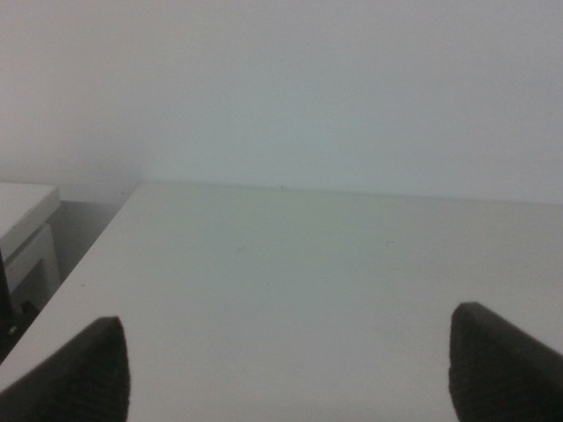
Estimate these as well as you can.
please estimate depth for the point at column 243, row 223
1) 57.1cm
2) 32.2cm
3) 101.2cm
1)
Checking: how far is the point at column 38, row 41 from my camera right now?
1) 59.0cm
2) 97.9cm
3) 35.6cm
1)
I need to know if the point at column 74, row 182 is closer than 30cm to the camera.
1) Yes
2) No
2)
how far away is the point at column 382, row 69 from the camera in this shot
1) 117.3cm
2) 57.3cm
2)
